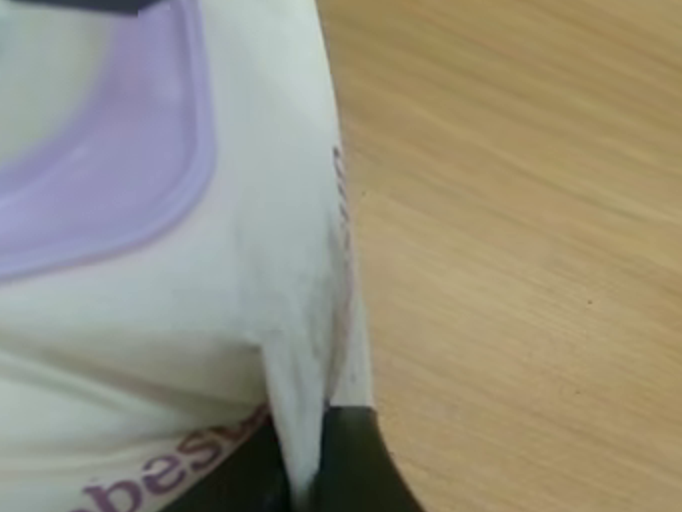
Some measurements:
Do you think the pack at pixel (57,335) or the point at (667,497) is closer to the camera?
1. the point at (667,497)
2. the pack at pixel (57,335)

2.

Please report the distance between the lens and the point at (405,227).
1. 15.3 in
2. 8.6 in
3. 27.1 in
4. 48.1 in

2.

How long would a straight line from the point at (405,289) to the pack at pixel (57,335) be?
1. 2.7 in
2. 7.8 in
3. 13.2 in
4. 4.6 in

4.

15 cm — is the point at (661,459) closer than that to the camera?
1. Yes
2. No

2.

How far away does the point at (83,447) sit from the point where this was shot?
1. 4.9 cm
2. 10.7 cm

2.

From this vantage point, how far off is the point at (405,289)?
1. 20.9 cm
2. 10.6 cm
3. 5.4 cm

1.

